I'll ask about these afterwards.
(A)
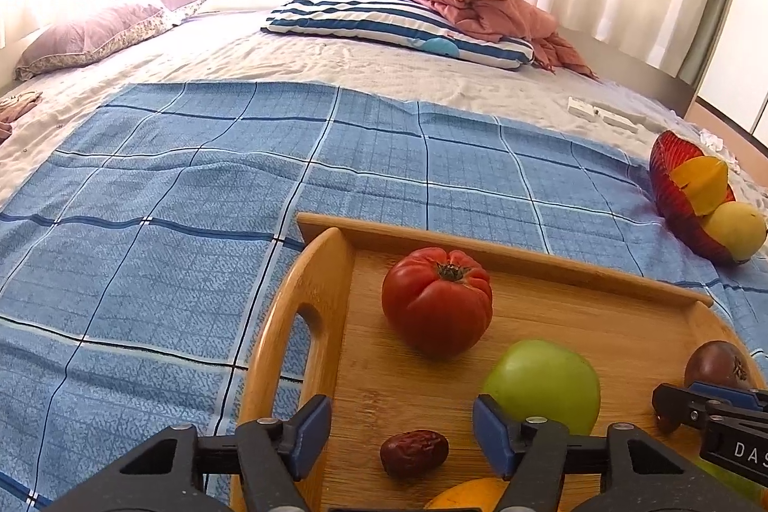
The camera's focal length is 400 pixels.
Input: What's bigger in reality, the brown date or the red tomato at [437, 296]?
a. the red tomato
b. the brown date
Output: a
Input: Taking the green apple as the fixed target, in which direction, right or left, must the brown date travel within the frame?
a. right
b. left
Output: a
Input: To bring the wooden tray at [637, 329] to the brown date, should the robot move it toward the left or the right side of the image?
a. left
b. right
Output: a
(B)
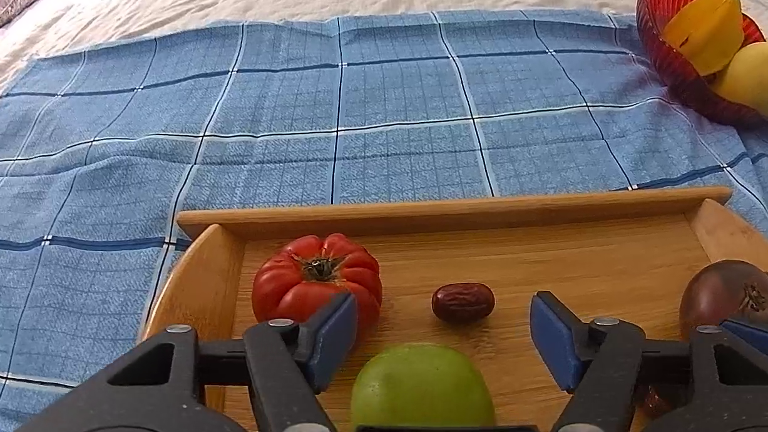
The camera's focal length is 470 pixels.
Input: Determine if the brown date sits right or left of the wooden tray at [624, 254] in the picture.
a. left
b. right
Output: a
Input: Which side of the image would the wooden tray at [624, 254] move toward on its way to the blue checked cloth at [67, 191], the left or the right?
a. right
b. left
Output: b
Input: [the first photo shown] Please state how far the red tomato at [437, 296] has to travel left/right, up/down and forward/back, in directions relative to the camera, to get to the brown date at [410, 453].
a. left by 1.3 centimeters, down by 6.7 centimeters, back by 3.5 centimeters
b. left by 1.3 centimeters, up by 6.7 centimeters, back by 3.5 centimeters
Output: a
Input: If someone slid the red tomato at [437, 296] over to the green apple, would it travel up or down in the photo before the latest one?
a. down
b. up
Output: a
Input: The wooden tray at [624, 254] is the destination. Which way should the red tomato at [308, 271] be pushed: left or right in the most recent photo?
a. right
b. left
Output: a
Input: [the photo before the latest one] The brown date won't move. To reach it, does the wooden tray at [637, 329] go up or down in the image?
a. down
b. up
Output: a
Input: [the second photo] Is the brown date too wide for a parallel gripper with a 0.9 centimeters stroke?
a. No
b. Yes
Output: b
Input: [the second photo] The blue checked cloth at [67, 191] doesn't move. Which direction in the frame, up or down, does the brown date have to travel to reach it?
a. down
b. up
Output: b
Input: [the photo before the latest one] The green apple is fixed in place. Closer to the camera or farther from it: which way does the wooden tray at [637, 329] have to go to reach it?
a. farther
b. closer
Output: b
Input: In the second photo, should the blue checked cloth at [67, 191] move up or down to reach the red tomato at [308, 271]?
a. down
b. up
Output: a
